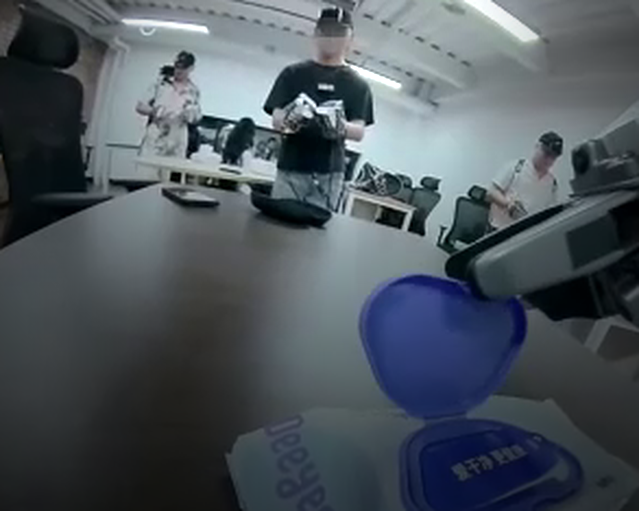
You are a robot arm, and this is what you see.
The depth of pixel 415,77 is 18ft.
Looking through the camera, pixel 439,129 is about 16ft away.
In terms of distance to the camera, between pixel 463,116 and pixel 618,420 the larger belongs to pixel 463,116.
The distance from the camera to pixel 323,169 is 6ft.
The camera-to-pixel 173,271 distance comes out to 1ft.
